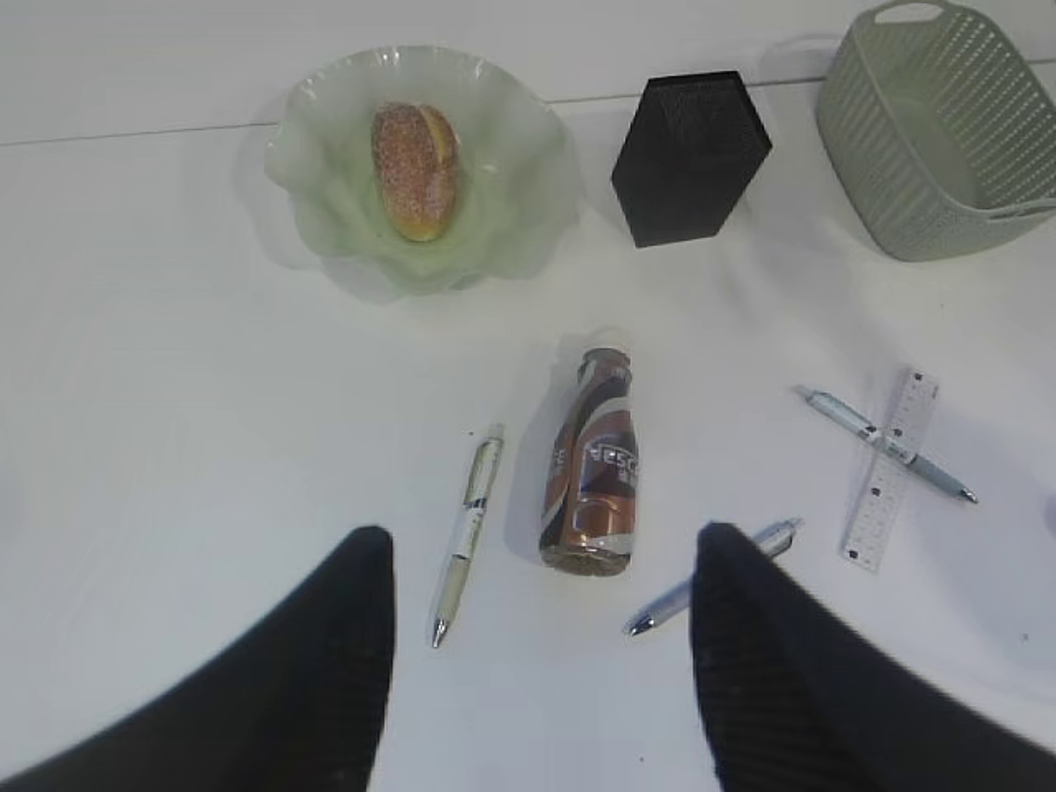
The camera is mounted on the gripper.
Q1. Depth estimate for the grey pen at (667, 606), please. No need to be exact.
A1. Roughly 52 centimetres

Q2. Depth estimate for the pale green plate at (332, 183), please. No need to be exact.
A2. Roughly 61 centimetres

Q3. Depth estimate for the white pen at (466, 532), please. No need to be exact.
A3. Roughly 51 centimetres

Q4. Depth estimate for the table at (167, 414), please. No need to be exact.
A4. Roughly 53 centimetres

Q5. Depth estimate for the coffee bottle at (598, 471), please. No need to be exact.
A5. Roughly 49 centimetres

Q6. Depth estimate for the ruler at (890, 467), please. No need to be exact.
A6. Roughly 59 centimetres

